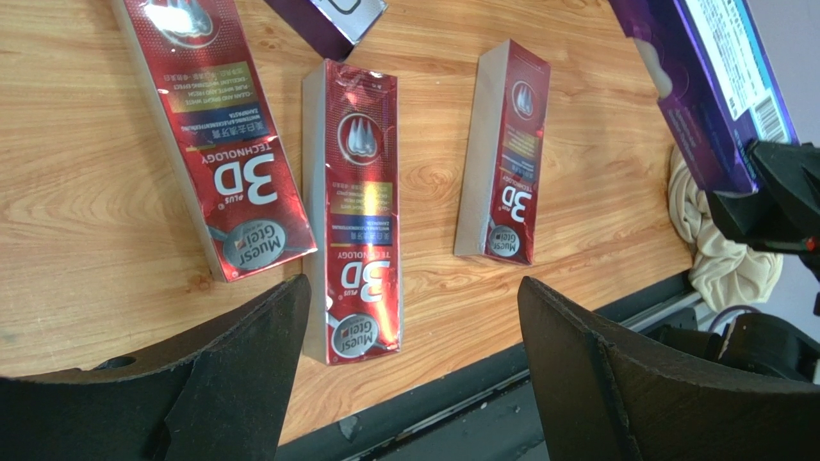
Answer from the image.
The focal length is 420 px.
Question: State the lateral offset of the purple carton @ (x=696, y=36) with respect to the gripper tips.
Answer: My estimate is 17.2 cm to the right.

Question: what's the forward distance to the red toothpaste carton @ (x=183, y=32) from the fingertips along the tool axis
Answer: About 14.3 cm.

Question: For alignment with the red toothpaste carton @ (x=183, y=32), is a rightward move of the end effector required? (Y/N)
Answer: N

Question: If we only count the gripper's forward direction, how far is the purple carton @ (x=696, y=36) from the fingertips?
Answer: 17.8 cm ahead.

